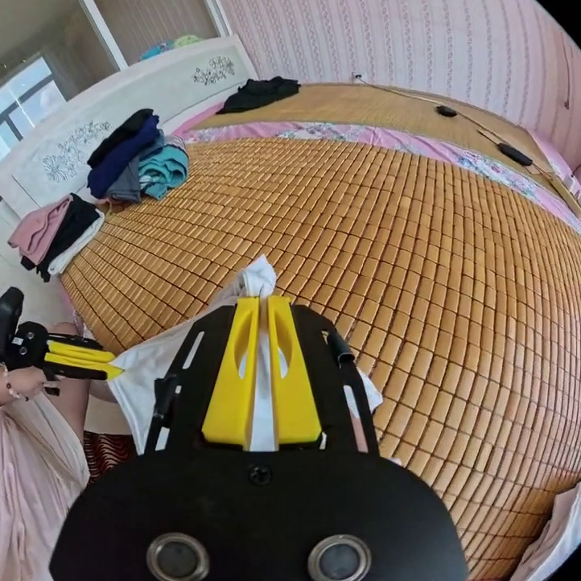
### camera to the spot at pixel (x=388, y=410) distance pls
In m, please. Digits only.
0.243

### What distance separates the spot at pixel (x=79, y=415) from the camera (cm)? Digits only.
29.0

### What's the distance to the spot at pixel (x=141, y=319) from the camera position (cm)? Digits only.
37.2

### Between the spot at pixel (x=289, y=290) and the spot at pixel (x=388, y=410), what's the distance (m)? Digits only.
0.222

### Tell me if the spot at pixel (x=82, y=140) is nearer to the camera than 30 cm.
no

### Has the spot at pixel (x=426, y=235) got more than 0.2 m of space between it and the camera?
yes

